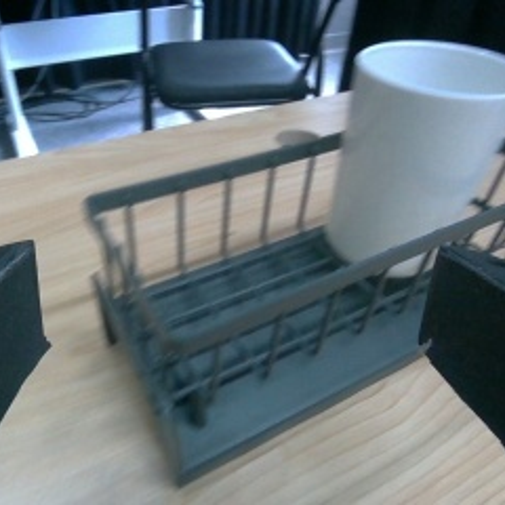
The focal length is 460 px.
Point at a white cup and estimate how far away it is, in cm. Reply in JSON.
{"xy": [417, 148], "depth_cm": 19.3}
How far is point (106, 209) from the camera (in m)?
0.208
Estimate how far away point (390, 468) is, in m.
0.215
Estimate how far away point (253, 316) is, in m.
0.157
